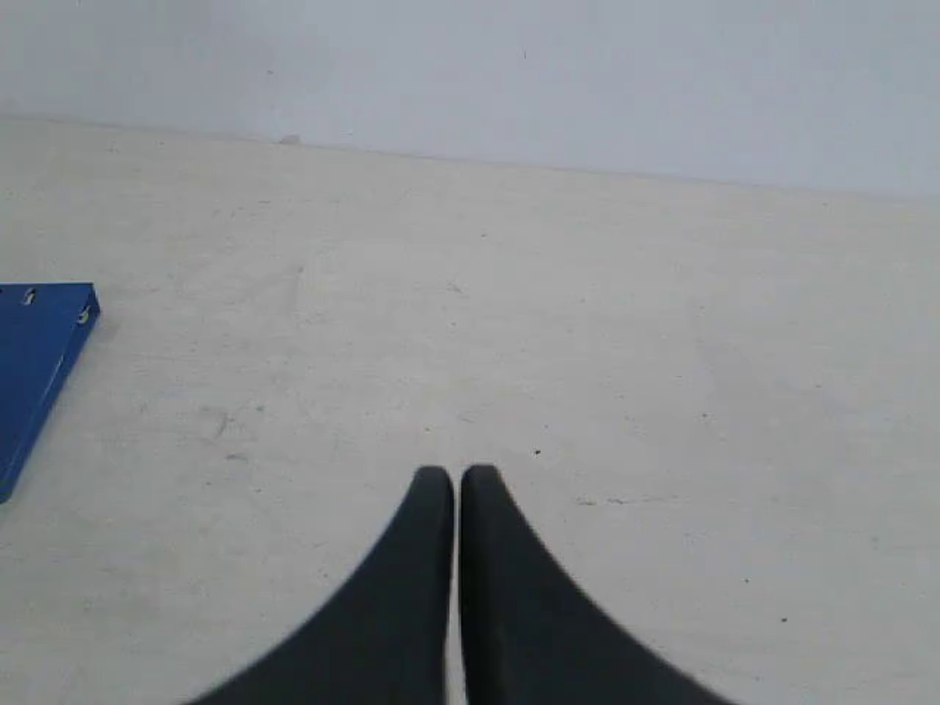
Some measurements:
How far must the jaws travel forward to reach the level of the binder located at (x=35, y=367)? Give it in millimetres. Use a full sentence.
Depth-wise, along the approach, the binder located at (x=35, y=367) lies in front of the fingers by 253 millimetres.
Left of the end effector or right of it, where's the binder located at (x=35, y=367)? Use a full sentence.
Relative to the gripper, the binder located at (x=35, y=367) is on the left.
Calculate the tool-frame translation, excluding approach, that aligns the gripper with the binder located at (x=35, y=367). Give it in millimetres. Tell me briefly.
Go 224 millimetres left and 85 millimetres down.
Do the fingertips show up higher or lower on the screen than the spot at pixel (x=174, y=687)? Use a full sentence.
In the 2D image, the fingertips appear higher than the spot at pixel (x=174, y=687).
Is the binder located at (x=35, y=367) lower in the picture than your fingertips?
No.
